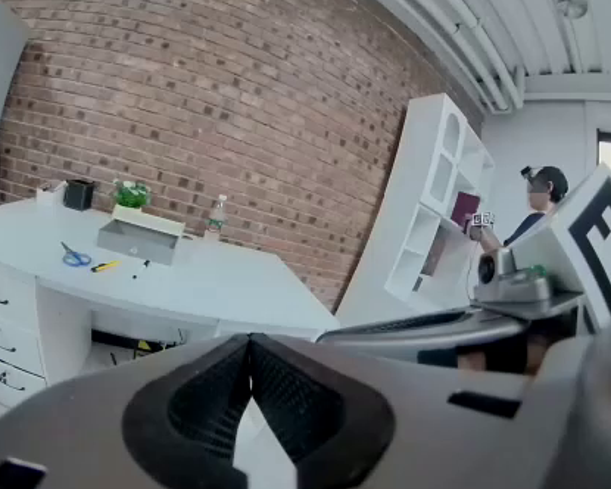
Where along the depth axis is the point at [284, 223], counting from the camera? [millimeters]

About 1169 millimeters from the camera.

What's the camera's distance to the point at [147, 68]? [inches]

About 24.1 inches from the camera.

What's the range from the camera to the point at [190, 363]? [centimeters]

It's 6.8 centimeters away.

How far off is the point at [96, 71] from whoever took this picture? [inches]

I'd say 19.6 inches.

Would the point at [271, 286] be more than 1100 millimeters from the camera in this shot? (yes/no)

no

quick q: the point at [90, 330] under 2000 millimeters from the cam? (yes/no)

yes

